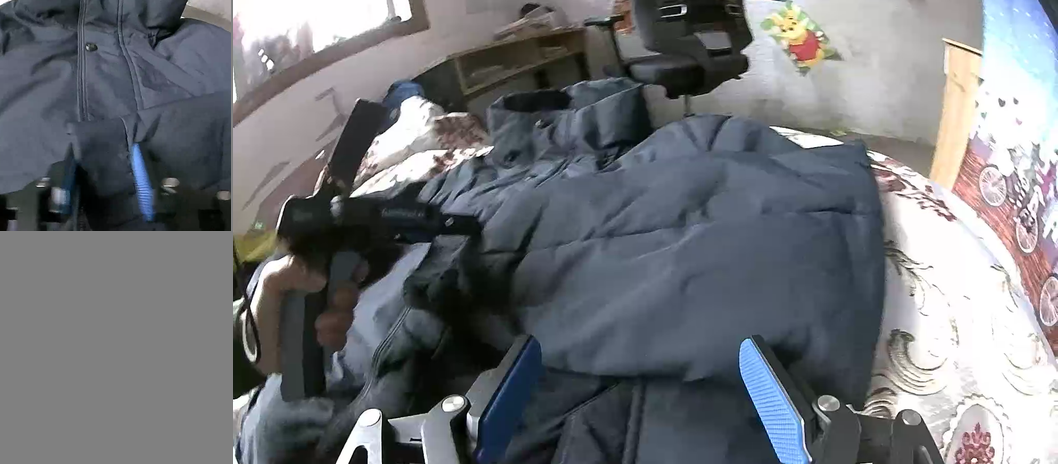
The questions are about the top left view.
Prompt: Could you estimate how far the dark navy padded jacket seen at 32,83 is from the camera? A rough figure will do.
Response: 0.16 m.

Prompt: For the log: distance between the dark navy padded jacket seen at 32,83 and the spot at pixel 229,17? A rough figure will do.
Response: 2.40 m.

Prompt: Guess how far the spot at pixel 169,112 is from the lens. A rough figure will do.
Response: 0.14 m.

